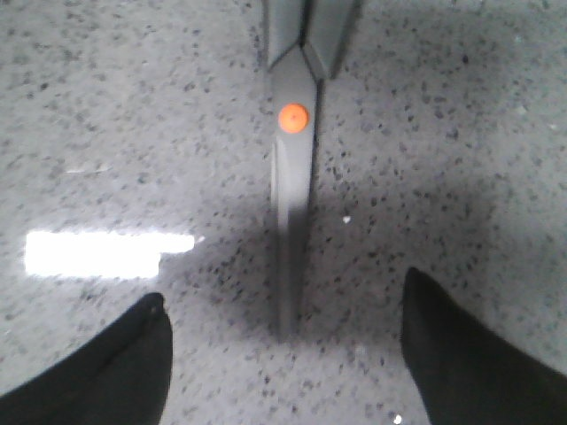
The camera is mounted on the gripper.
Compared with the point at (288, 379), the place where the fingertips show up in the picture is higher.
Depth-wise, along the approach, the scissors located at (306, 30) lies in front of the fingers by 6.0 cm.
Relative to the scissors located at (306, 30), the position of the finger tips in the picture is lower.
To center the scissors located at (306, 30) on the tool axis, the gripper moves 0.5 cm right and 7.3 cm up.
